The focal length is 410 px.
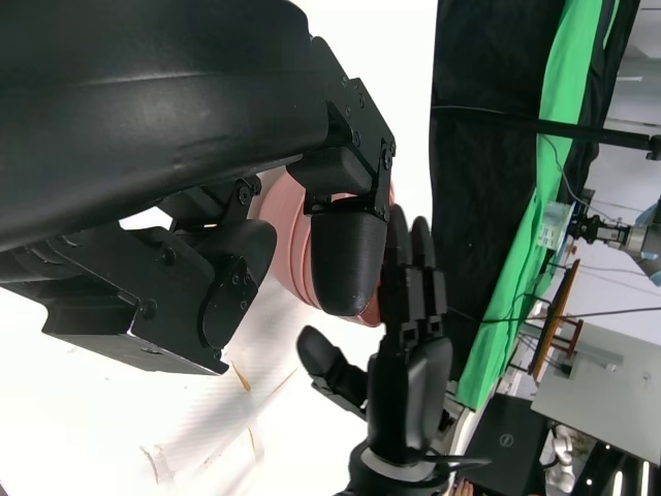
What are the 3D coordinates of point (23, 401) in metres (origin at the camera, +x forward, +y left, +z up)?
(0.216, 0.166, -0.082)

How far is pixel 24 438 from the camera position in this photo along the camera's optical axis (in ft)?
0.73

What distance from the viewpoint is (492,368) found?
3.763ft

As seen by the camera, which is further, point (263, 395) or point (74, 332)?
point (263, 395)

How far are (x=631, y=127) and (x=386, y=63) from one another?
1.73 m

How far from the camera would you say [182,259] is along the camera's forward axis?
3.68 inches

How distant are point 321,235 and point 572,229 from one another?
137.5 centimetres

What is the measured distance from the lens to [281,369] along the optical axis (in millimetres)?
423

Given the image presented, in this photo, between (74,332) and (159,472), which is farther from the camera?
(159,472)

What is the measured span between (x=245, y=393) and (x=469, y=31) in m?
0.77

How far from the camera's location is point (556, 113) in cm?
78.6

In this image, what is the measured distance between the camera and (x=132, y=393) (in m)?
0.27

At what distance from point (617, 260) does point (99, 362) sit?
7.199ft

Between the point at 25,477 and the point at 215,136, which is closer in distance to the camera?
the point at 215,136

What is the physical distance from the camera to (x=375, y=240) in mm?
130

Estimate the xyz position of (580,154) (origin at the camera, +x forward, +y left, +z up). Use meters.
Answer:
(1.093, -0.660, 0.253)

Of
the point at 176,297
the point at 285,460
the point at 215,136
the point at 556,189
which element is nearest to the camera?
the point at 215,136

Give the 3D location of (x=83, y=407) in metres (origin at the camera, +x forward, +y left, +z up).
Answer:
(0.246, 0.153, -0.097)

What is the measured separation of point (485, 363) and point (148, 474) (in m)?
0.96

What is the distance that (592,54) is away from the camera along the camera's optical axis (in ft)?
2.88

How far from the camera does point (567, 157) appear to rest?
39.89 inches

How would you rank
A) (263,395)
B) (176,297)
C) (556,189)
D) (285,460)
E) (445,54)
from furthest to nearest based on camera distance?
(556,189), (445,54), (285,460), (263,395), (176,297)

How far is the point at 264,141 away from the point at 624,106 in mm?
2037
